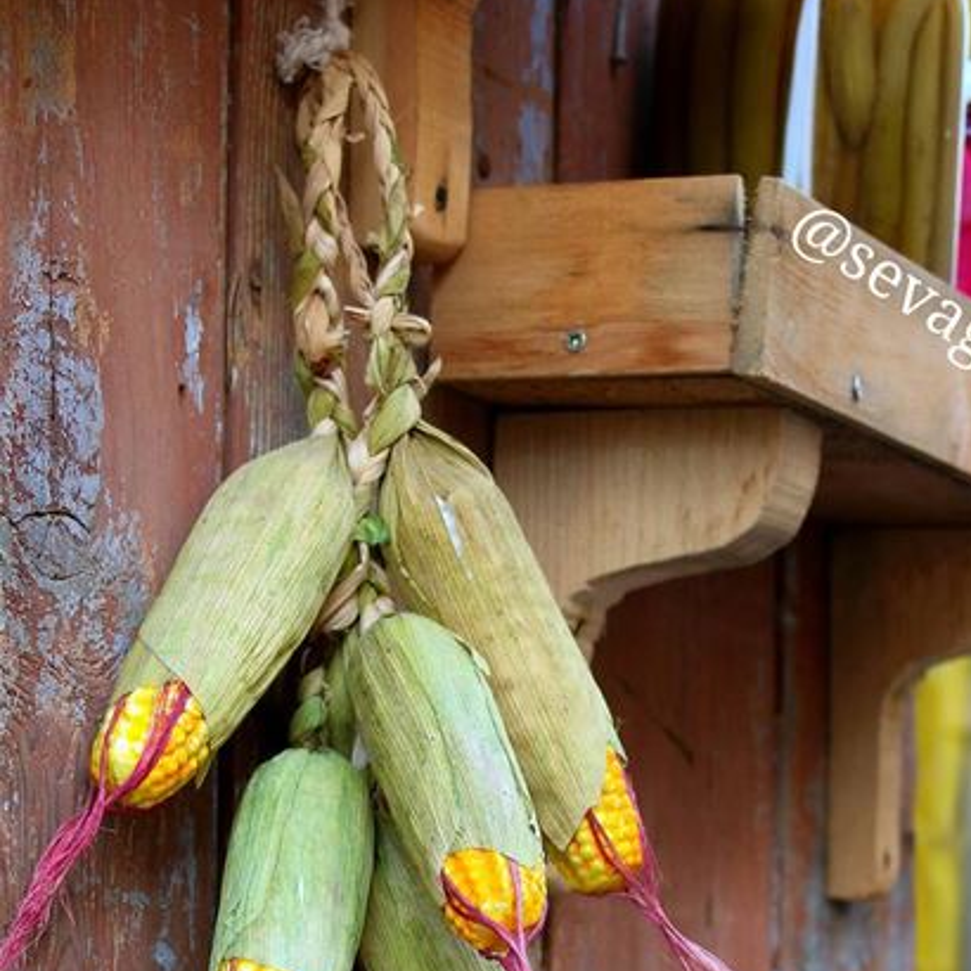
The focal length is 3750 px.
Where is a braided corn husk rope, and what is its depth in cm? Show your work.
Location: (358, 304)
Opposite edges: (344, 53), (358, 616)
Size in pixels = √((358 − 344)² + (616 − 53)²) = 563 px
True size ≈ 23.9 cm
Depth = focal length × true size / size in pixels = 3750 × 23.9 / 563 = 159.2 cm
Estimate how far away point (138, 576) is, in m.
1.561
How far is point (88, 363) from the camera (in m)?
1.546
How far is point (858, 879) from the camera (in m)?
2.182
